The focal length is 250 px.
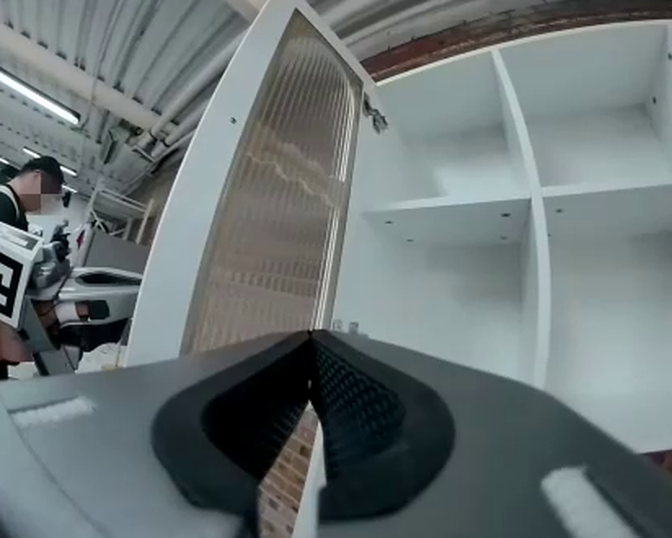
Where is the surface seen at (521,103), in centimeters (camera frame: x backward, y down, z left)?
(-40.7, -34.6, -43.1)

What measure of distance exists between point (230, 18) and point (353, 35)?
2.841 ft

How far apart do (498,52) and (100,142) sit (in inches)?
176.83

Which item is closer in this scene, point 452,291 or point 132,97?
point 452,291

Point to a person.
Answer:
(10, 204)

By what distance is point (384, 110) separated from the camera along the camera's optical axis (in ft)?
1.538

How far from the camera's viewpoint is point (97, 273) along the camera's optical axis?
0.668 ft

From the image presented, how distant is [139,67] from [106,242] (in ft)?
4.862

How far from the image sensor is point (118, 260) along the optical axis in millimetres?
1588

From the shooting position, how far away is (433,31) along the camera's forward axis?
2.304 feet

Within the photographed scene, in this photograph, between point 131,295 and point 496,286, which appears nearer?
point 131,295

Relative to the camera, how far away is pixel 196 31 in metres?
0.980

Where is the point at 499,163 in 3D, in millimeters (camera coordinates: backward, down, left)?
(-460, -214, -367)

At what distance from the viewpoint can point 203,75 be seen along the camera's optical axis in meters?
1.006

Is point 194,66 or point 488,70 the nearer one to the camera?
point 488,70

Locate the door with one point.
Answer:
(281, 194)

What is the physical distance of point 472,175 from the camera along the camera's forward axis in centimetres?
49.2

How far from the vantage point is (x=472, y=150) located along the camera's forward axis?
0.493 meters

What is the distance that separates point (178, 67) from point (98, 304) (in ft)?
7.057
